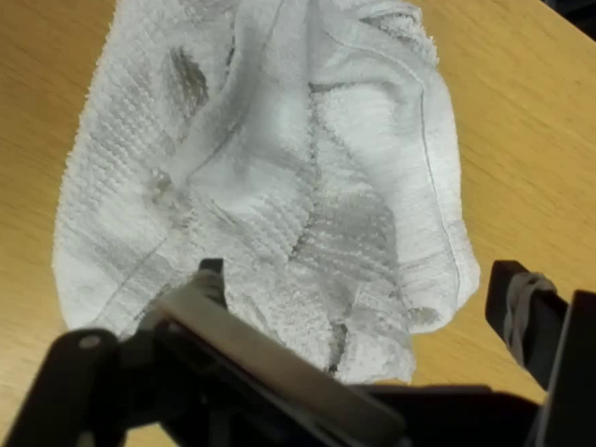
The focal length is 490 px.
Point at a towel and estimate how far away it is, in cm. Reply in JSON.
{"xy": [264, 156], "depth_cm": 19.7}
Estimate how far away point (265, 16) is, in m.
0.192
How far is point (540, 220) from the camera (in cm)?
27.8
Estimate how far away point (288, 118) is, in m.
0.196
